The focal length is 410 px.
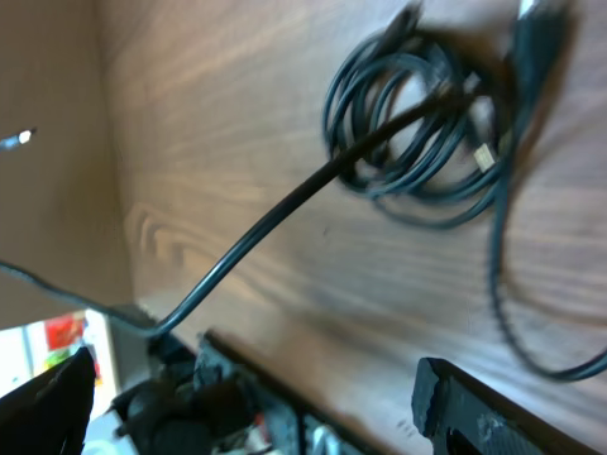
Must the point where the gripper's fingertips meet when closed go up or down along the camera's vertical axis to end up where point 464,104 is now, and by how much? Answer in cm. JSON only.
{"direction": "up", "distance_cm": 10.1}

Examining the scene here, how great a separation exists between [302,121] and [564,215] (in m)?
0.211

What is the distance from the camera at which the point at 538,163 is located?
22.5 centimetres

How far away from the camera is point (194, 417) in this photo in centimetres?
40.0

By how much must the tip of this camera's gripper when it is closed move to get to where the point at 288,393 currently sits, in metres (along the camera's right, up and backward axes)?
(-0.006, -0.145, -0.349)

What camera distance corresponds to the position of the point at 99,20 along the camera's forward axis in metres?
0.790

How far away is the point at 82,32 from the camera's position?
0.794 metres

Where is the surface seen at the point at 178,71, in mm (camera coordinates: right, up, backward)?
(-169, 211, -537)

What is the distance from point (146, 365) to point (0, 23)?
6.334 ft

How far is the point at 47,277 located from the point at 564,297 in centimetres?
88.1

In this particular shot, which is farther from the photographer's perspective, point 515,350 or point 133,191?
point 133,191

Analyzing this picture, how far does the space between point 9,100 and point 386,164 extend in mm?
783

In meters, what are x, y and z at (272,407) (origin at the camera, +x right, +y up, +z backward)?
(-0.033, -0.188, -0.426)

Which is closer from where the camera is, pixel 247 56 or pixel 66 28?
pixel 247 56

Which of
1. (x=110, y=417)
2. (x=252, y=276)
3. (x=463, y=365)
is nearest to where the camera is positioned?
(x=463, y=365)

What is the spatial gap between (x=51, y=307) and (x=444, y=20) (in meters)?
0.880

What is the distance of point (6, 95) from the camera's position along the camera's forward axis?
28.49 inches

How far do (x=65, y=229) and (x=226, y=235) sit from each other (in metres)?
0.503

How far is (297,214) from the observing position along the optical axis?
1.277ft

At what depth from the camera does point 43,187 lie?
0.776 meters

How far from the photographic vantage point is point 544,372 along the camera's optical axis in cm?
24.1

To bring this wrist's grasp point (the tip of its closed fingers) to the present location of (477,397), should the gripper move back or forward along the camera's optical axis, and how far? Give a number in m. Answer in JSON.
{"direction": "back", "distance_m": 0.018}

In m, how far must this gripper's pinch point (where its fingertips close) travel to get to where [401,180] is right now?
0.187

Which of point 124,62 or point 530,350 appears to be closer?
point 530,350

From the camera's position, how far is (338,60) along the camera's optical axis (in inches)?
12.50

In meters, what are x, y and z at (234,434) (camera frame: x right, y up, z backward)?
(-0.072, -0.216, -0.421)

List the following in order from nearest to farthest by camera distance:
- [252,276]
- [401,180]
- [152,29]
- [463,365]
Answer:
[401,180] → [463,365] → [252,276] → [152,29]
